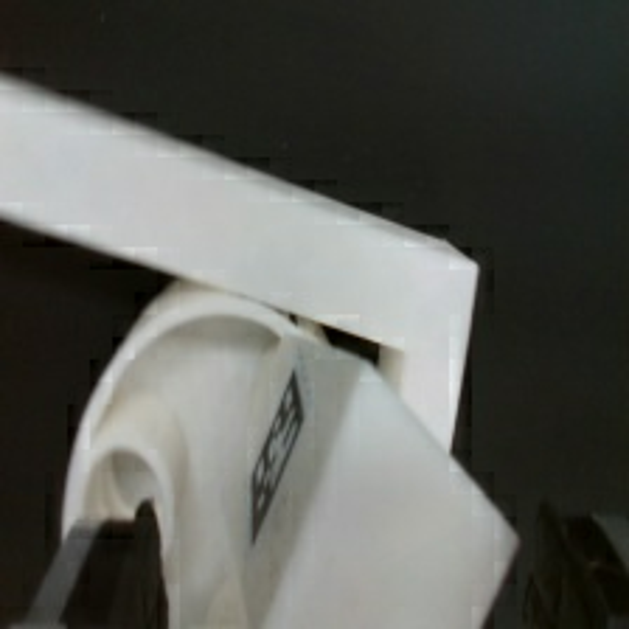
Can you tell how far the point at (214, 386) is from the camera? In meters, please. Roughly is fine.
Roughly 0.16 m.
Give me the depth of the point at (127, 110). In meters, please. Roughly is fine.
Roughly 0.15 m.
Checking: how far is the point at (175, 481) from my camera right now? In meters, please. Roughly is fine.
Roughly 0.15 m.
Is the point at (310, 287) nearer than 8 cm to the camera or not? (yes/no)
No.
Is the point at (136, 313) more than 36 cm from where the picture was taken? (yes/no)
No.
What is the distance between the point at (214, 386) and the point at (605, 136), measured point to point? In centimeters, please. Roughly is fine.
Roughly 16 cm.
